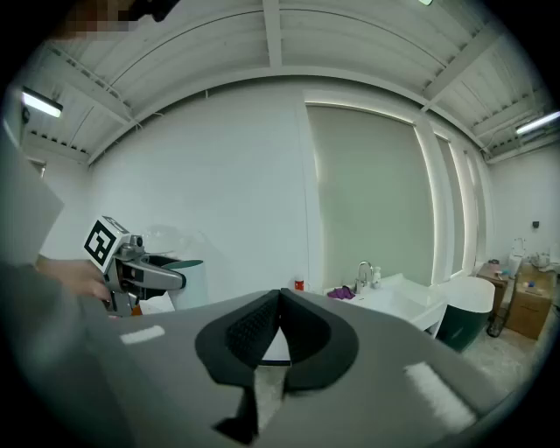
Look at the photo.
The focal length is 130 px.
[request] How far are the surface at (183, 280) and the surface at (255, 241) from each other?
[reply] about 72.2 cm
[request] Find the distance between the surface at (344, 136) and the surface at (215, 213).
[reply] about 132.8 cm
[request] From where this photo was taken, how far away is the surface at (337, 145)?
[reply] about 105.2 cm
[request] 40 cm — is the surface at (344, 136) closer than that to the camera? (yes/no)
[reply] no
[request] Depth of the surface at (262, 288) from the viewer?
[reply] about 87.3 cm
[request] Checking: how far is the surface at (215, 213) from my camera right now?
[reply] about 89.9 cm
